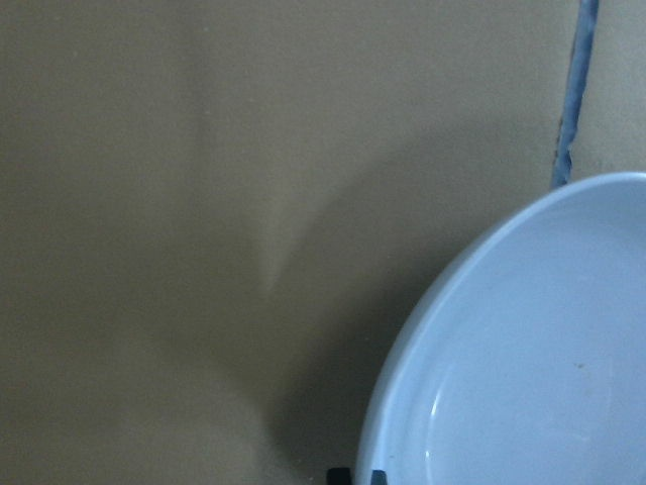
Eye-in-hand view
Depth-wise, the spot at pixel <320, 115> exceeds the spot at pixel <115, 106> by 0.021 m.
Ranking the spot at pixel <70, 229> and the spot at pixel <367, 208> by depth, the farther comes out as the spot at pixel <367, 208>.
Of the spot at pixel <55, 37> and the spot at pixel <216, 372>, the one nearer the lens is the spot at pixel <55, 37>.
